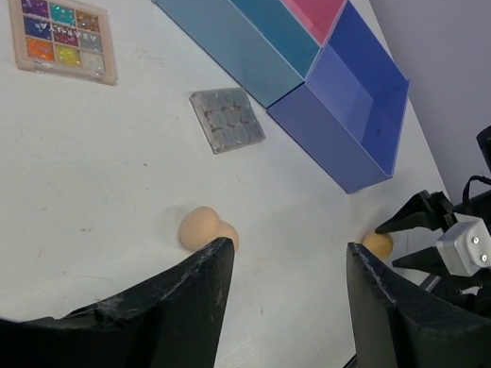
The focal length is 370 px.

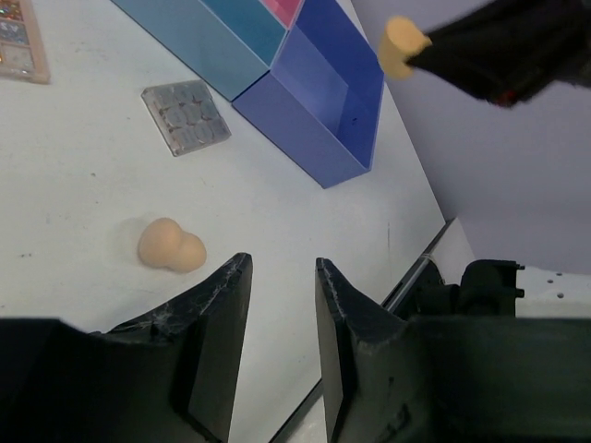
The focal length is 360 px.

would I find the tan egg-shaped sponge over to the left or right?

Left

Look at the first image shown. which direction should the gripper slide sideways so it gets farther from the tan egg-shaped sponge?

Left

